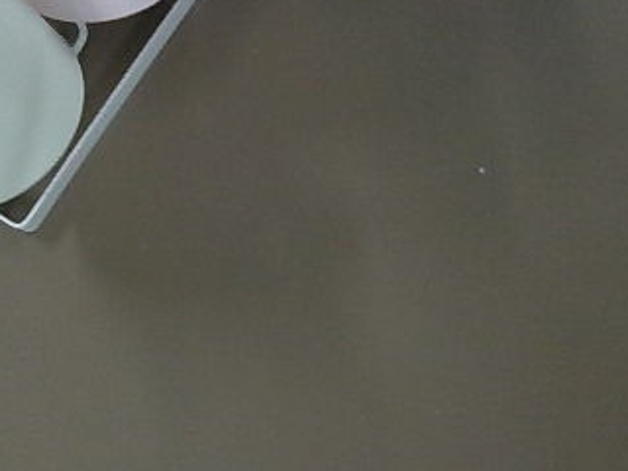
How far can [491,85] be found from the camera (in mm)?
384

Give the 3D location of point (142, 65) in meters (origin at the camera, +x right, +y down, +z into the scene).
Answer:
(-0.073, -0.072, 0.383)

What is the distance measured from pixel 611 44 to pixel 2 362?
28.4 centimetres

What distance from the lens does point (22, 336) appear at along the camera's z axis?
37.3 cm

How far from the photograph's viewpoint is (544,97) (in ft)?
1.256

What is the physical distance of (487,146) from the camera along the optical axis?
0.381 m

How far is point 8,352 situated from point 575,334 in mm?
229

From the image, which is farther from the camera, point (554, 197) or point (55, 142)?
point (554, 197)

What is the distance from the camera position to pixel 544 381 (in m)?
0.368

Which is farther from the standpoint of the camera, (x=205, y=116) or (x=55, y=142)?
(x=205, y=116)

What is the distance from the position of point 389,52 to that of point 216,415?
167 millimetres

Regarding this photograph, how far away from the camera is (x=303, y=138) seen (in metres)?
0.383

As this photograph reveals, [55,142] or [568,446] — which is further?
[568,446]

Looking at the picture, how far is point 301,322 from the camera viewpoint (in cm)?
37.2

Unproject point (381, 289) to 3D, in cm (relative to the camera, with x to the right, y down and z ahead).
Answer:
(2.7, 2.2, 37.4)

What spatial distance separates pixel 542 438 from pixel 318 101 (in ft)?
0.527

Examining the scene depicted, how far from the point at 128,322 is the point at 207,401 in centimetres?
4.5

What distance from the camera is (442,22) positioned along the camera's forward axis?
38.8 cm

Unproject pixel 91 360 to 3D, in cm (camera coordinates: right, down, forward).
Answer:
(-9.2, 5.1, 37.1)

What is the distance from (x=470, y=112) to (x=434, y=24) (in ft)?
0.135

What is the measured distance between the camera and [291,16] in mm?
390
